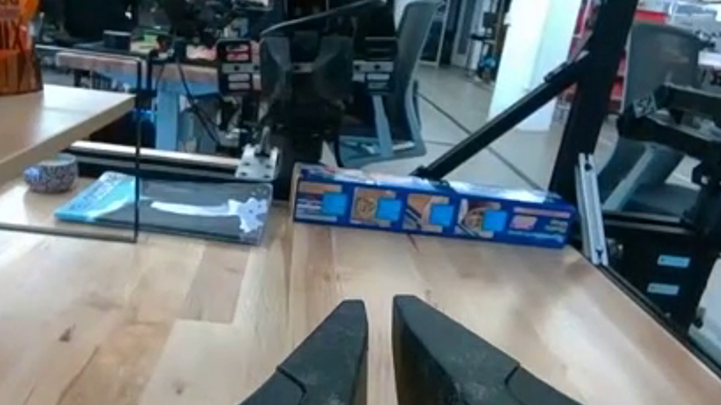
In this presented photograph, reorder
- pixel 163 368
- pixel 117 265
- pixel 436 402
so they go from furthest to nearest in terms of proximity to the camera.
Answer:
1. pixel 117 265
2. pixel 163 368
3. pixel 436 402

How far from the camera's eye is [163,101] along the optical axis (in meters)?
2.326

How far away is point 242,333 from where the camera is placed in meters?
0.433

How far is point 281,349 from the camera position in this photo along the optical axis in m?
0.422

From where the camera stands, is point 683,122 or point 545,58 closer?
point 683,122

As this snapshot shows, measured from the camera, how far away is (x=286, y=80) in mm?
537

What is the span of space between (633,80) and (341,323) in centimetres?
244.5

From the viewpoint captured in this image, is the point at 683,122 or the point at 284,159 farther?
the point at 683,122

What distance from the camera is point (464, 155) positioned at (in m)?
0.756

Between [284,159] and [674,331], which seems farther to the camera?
[284,159]

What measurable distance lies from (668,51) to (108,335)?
8.219ft

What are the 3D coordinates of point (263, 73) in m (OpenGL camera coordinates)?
(-0.097, 0.129, -0.569)

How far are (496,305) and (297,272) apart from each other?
0.193m

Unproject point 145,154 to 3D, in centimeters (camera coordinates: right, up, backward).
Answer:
(-31.0, 7.0, -80.7)

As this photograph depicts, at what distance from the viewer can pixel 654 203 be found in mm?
1943

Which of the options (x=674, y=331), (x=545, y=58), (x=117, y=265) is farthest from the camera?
(x=545, y=58)

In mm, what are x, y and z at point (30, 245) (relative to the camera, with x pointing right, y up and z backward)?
(-311, -41, -517)

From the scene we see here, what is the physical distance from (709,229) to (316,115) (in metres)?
0.573

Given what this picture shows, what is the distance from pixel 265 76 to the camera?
0.569 metres

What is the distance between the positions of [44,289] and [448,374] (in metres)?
0.466

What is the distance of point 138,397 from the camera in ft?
1.132

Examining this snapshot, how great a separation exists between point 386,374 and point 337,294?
12.2 cm

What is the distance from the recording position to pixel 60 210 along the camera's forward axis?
1.922 feet
